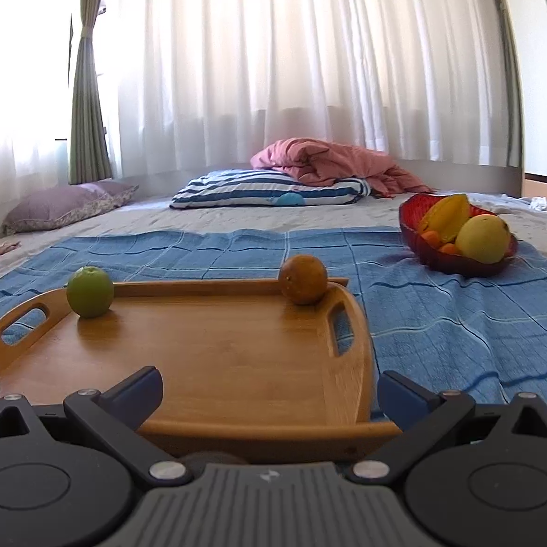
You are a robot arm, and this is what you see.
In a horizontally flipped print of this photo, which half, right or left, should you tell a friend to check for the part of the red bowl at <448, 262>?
left
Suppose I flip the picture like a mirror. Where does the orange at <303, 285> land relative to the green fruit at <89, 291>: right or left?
left
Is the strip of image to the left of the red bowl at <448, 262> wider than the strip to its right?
yes
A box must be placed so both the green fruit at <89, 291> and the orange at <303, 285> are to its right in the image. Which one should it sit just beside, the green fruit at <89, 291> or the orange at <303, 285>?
the green fruit
